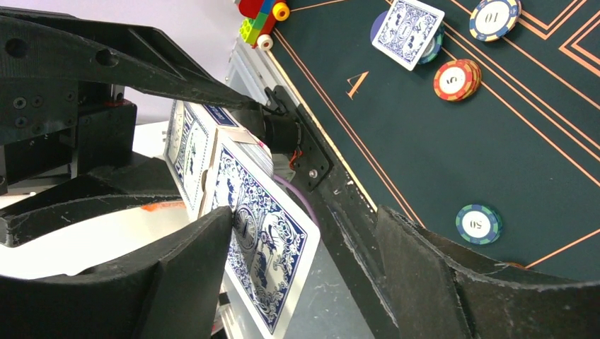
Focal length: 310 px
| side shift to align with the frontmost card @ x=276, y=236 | Left: 0.010 m |
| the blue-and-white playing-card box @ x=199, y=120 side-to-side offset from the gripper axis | Left: 0.059 m |
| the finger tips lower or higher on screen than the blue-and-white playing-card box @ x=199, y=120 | Lower |
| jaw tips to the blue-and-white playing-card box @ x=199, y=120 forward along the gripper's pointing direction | 0.059 m |
